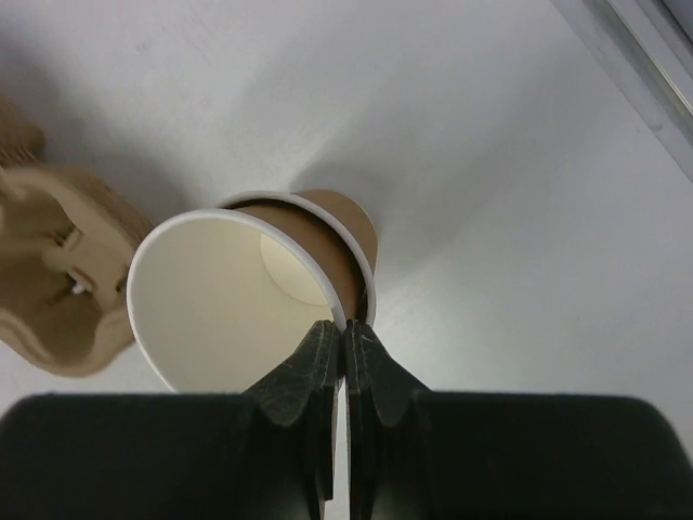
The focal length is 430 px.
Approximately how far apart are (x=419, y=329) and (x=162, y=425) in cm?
25.4

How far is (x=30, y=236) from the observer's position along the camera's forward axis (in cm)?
24.8

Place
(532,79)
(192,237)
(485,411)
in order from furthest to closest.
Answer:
(532,79)
(192,237)
(485,411)

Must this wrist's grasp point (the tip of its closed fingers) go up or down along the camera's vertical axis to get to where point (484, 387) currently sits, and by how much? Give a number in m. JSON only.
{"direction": "down", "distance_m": 0.066}

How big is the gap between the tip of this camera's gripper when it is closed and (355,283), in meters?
0.022

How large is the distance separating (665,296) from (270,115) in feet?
0.850

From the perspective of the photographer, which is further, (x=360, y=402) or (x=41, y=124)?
(x=41, y=124)

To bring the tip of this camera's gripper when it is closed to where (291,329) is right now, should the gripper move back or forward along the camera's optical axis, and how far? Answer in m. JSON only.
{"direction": "forward", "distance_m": 0.056}

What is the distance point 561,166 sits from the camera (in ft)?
0.787

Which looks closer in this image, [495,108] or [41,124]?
[495,108]

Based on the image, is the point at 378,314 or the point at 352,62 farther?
the point at 378,314

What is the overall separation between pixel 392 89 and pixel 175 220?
0.152 metres

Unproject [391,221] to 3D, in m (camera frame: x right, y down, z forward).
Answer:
(0.029, -0.022, 0.259)

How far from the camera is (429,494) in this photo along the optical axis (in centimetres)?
3.3

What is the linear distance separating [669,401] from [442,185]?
202mm

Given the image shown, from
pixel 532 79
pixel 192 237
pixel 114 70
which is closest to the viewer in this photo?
pixel 192 237

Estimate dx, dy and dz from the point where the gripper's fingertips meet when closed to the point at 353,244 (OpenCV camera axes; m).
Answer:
(0.007, -0.025, 0.029)

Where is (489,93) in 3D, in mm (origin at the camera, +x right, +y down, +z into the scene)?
(81, -91, 234)

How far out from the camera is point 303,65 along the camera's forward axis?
241 mm

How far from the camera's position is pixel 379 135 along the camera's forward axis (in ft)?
0.810

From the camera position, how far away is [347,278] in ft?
0.512

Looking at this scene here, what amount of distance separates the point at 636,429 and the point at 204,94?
26.8 centimetres

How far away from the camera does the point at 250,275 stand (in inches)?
8.00

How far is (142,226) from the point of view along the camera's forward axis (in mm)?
223

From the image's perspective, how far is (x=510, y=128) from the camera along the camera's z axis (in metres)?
0.238

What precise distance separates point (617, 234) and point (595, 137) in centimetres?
5.8

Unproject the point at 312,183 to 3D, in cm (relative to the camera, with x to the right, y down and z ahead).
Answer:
(-1.9, -4.5, 25.8)
